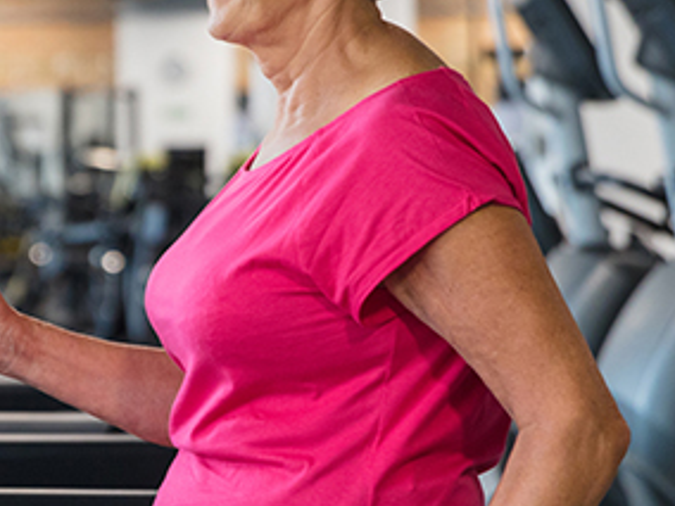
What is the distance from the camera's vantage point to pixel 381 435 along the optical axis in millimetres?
1360

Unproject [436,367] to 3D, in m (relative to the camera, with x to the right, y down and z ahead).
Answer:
(0.08, 0.09, 1.37)

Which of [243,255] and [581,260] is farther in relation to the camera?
[581,260]

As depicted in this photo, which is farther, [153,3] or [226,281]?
[153,3]

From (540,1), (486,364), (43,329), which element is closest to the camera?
(486,364)

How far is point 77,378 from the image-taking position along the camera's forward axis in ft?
5.43

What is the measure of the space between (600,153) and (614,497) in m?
5.20

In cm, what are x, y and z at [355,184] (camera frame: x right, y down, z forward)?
(1, -6, 132)

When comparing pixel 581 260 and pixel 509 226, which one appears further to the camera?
pixel 581 260

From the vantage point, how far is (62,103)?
16.7m

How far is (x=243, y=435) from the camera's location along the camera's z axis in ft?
4.58

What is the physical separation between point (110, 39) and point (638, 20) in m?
15.9

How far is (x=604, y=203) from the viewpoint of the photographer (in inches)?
135

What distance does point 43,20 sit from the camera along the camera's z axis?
59.4 ft

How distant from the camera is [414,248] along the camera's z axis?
4.20 ft

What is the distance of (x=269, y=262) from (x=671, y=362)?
142 cm

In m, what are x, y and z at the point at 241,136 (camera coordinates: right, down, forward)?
(-0.97, -1.17, 16.45)

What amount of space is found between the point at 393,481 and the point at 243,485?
13cm

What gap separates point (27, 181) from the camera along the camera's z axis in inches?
646

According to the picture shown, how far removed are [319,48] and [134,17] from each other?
54.6ft

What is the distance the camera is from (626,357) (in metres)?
2.76

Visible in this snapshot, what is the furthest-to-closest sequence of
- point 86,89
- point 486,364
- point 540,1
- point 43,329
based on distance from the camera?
point 86,89, point 540,1, point 43,329, point 486,364

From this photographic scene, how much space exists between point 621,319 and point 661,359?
0.71 ft
